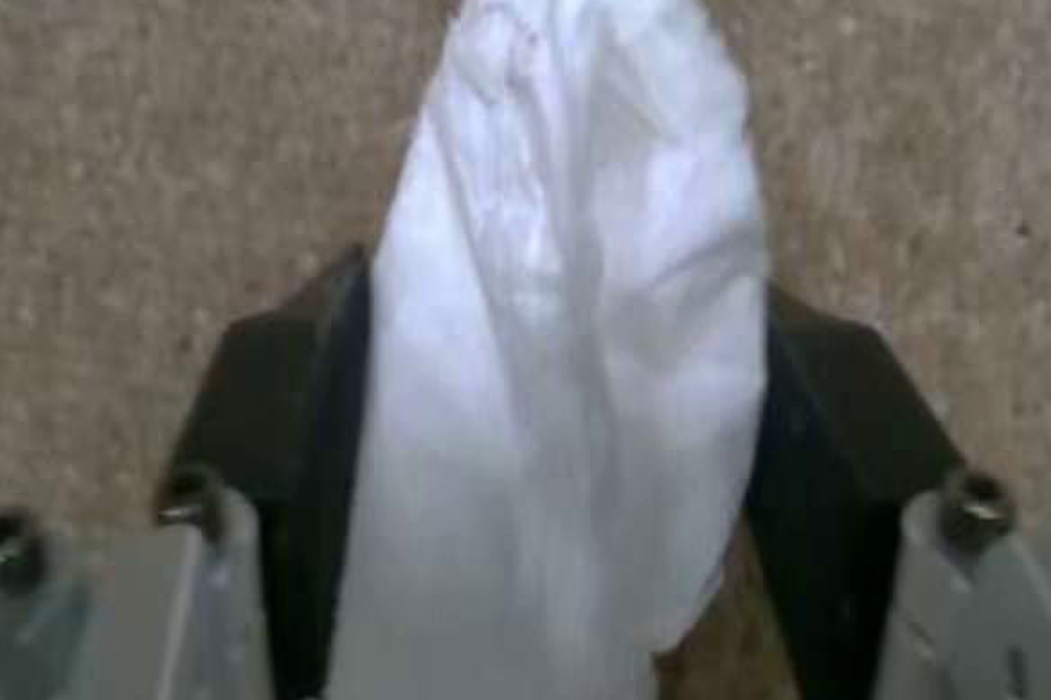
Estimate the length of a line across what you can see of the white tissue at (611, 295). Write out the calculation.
Real span ≈ 4.8 cm
Opposite edges: (379, 251), (762, 325)
Span in the image = √((762 − 379)² + (325 − 251)²) = 390 px
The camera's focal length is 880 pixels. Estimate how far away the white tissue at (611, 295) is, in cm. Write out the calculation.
Distance = focal length × real span / span in the image = 880 × 4.8 / 390 = 10.8 cm
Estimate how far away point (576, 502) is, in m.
0.106
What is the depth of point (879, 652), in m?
0.086
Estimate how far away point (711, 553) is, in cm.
10.8
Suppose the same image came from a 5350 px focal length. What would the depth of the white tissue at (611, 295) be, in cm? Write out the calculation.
Distance = focal length × real span / span in the image = 5350 × 4.8 / 390 = 65.8 cm
